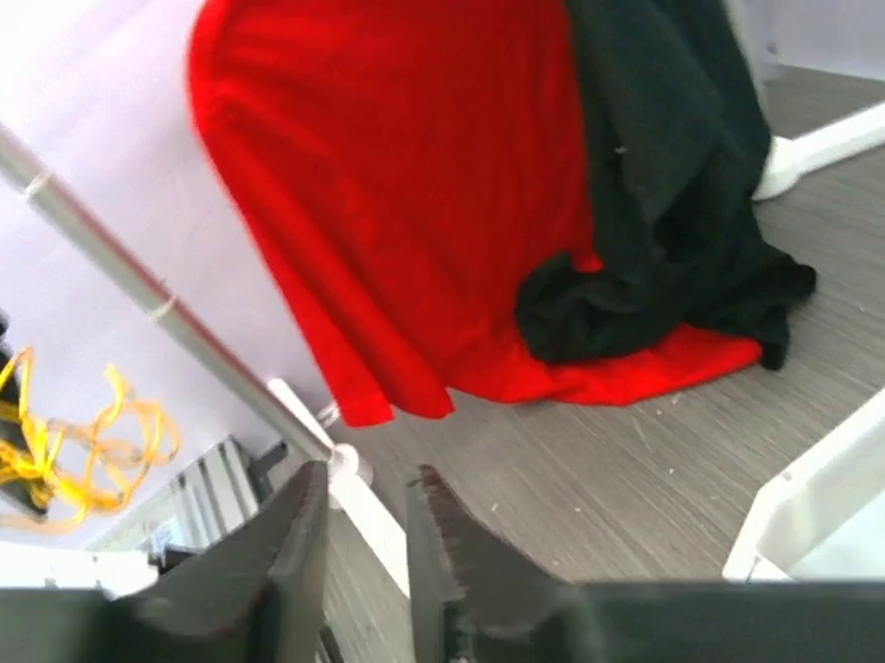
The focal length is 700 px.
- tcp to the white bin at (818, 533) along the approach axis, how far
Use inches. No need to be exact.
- For the fingertips to be even with the white bin at (818, 533), the arm must advance 5 in.
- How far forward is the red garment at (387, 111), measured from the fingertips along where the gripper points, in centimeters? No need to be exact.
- The fingertips would draw even with the red garment at (387, 111) after a forward move of 35 cm.
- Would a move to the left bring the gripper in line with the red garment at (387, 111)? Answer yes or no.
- No
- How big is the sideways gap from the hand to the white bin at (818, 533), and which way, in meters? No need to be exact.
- Seen from the wrist camera, the white bin at (818, 533) is offset from the fingertips by 0.27 m right.
